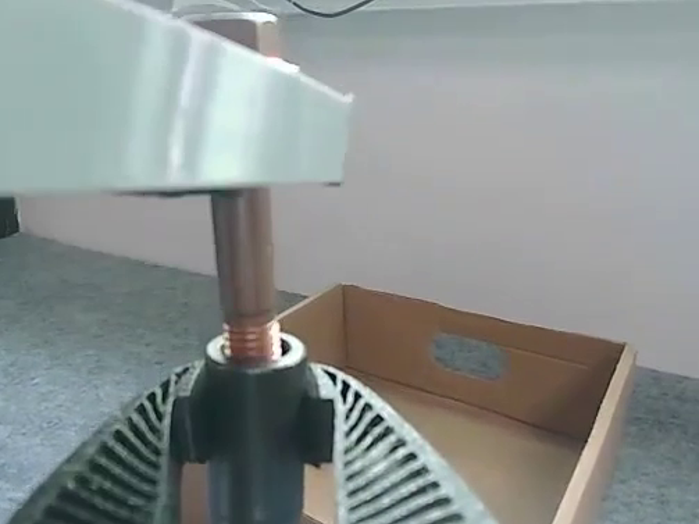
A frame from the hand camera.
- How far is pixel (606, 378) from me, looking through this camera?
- around 37.3 cm
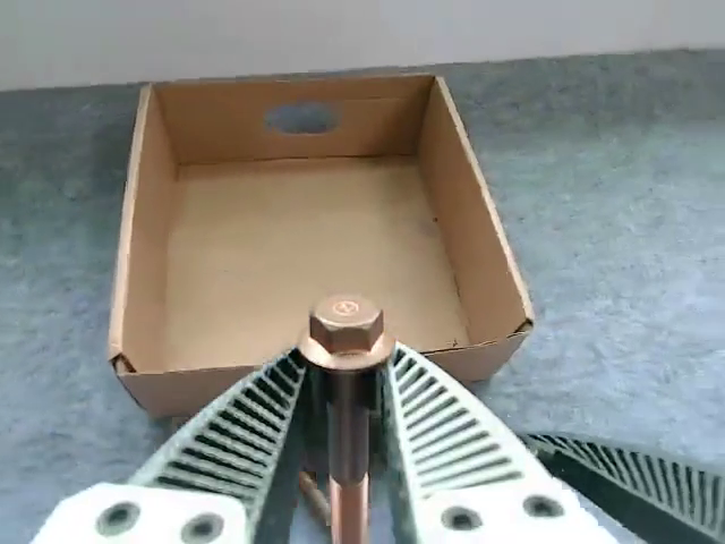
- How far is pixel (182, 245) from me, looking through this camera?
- around 33.9 cm
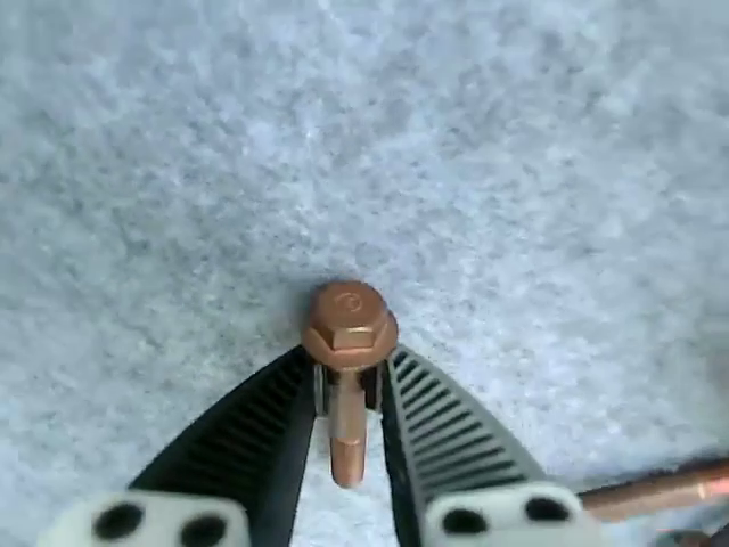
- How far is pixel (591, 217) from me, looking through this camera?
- around 9.5 cm
